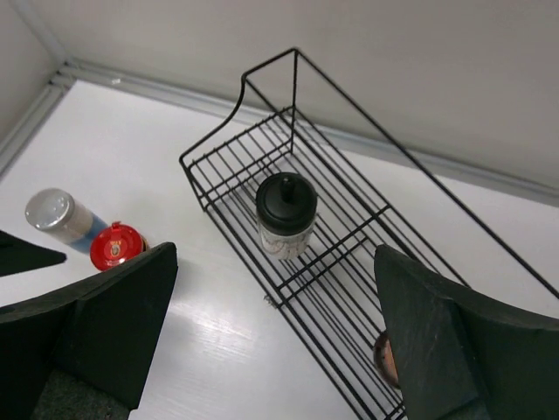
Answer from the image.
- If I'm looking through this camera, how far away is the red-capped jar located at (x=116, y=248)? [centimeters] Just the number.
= 43.7
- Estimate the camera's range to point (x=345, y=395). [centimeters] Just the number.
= 48.8
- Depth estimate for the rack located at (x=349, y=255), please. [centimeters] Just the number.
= 57.4
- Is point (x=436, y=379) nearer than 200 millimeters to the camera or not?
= yes
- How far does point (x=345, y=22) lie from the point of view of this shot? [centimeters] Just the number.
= 47.2
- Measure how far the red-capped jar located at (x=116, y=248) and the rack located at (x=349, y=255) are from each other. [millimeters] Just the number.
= 352
